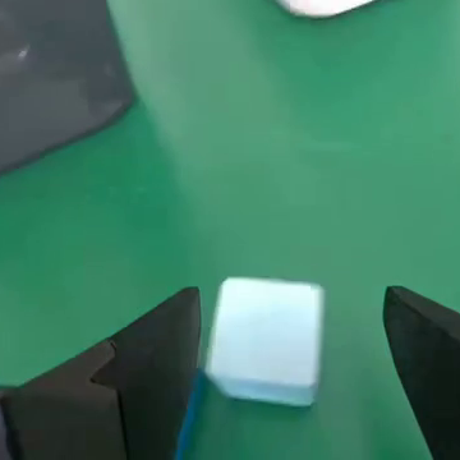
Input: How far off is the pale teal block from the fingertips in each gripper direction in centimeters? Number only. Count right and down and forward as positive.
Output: [-0.6, 1.1, 0.0]
